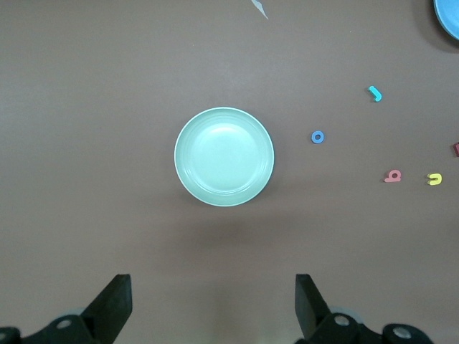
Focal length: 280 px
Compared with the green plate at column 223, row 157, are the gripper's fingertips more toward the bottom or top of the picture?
bottom
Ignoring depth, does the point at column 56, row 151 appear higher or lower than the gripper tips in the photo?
higher
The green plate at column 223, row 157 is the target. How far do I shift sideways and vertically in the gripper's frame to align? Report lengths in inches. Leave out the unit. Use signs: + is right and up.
(-0.3, 2.5)
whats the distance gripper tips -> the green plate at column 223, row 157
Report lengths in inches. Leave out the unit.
16.5
